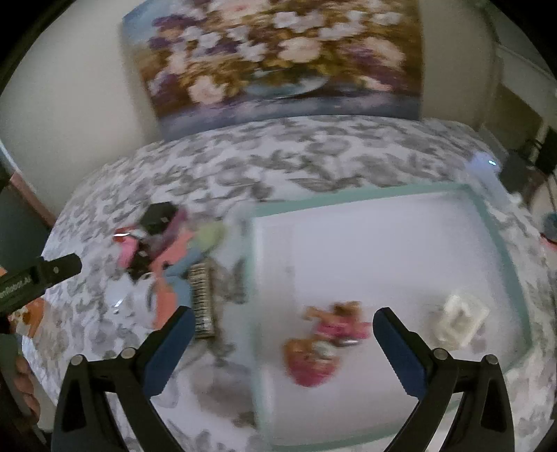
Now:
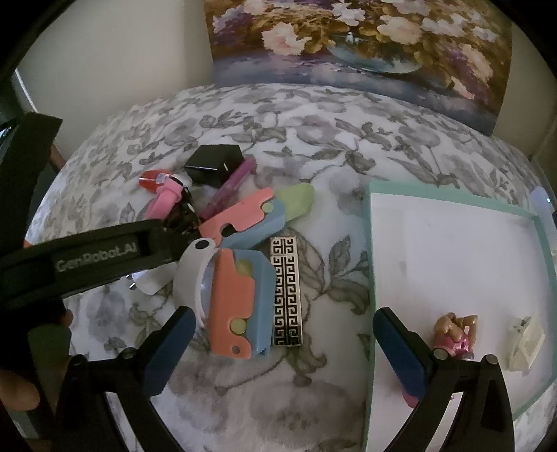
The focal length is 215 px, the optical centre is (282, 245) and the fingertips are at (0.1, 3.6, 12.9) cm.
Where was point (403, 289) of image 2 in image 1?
[290, 288]
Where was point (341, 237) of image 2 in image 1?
[240, 257]
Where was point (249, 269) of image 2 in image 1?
[173, 288]
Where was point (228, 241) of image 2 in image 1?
[166, 272]
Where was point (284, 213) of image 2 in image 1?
[200, 247]
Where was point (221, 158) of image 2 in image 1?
[159, 214]
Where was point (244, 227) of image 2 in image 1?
[174, 262]
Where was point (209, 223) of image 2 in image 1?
[155, 262]
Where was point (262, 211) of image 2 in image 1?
[186, 248]
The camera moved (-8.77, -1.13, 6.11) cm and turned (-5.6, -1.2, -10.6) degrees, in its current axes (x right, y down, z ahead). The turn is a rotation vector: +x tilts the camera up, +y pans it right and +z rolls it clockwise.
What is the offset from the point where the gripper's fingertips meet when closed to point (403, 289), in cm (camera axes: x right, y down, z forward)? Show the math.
Match in image 1: (290, 288)
Lens distortion: too large to triangulate
Depth ≈ 14.3 cm
Right of the camera ≈ 9.3 cm
Down from the camera ≈ 3.4 cm
From the fingertips = (right, down, depth) − fingertips = (9.3, 3.4, 14.3) − (0.1, 3.6, 12.9) = (9.2, -0.2, 1.4) cm
Between the fingers? no
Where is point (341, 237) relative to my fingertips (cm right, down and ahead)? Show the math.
Match in image 1: (240, 257)
Lens distortion: small
Without the rotation = (240, 257) rotated by (5.6, 1.2, 10.6) degrees = (245, 229)
Disparity in x = 245 − 341 = -96 px
Pixels from centre = 245 − 282 = -37 px
Depth = (focal length × move right − pixels from centre × move ahead) ÷ disparity = (215 × (-8.77) − (-37) × 6.11) ÷ (-96) = (-1885.55 − (-226.07)) ÷ (-96) = -1659.48 ÷ (-96) = 17.3 cm
Right of the camera ≈ 4.9 cm
Down from the camera ≈ -0.6 cm
From the fingertips = (right, down, depth) − fingertips = (4.9, -0.6, 17.3) − (0.1, 3.6, 12.9) = (4.8, -4.2, 4.4) cm
Between the fingers? no
